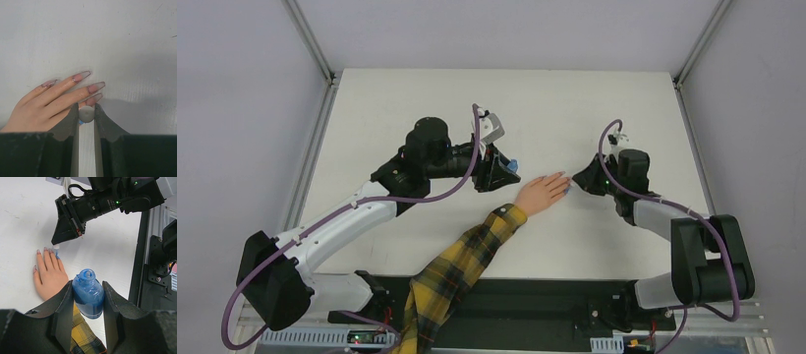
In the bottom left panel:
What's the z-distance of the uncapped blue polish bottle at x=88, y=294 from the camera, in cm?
11.0

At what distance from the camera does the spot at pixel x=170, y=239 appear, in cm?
38.8

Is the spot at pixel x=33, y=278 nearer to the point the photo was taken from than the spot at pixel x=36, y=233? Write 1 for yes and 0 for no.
1

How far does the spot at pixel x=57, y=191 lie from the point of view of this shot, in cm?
56.4

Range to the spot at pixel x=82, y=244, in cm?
47.6

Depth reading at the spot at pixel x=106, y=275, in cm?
44.0

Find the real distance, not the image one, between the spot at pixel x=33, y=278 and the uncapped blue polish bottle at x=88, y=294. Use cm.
32.1

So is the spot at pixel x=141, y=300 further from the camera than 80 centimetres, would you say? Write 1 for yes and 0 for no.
0

